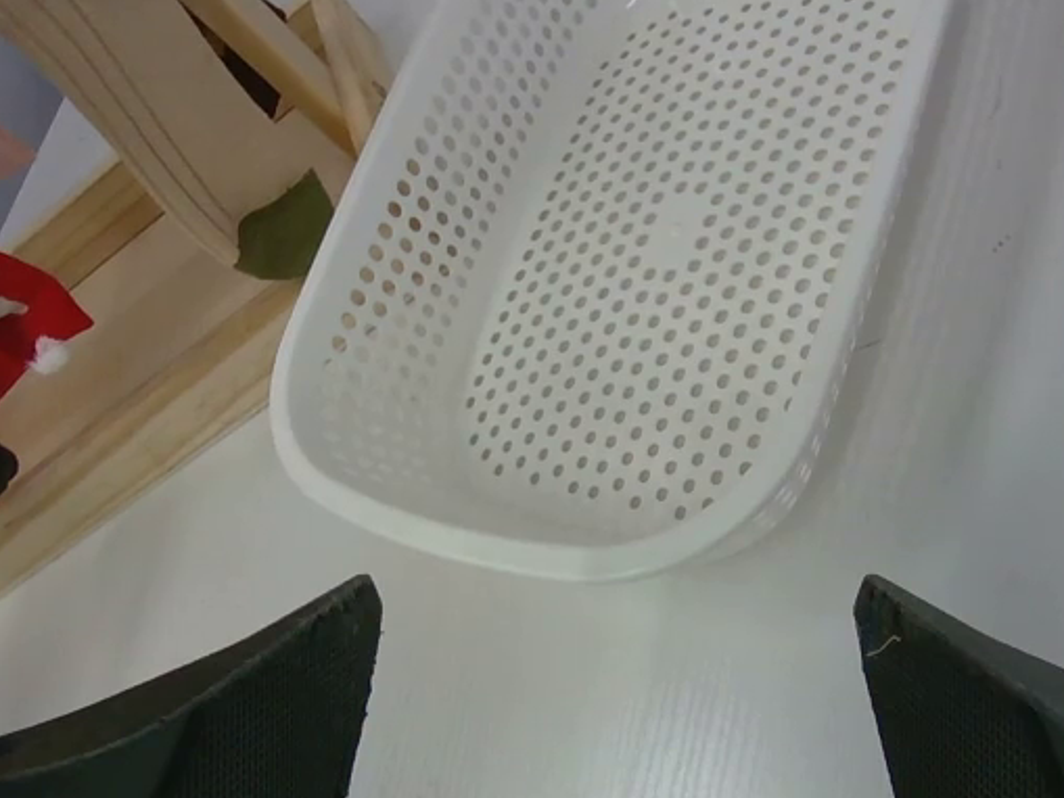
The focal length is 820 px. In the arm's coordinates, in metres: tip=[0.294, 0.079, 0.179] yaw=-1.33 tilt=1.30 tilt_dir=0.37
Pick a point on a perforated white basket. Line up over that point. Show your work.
Perforated white basket: pixel (569, 343)
Where the gripper would land: (817, 707)
Error right in the image ≈ -0.097 m
Error up in the image ≈ 0.174 m
Image right, in the arm's axes = (cos(yaw), sin(yaw)) = (cos(-1.33), sin(-1.33)) = (0.238, -0.971)
Image up, in the arm's axes = (-sin(yaw), cos(yaw)) = (0.971, 0.238)
Move = error right × image right + error up × image up = -0.097 × (0.238, -0.971) + 0.174 × (0.971, 0.238) = (0.146, 0.136) m
New position = tip + move = (0.294, 0.079) + (0.146, 0.136) = (0.440, 0.215) m
Distance to move = √(0.146² + 0.136²) = 0.200 m
Lined up before the move (within 0.02 m)? 0.200 ≥ 0.02, so no
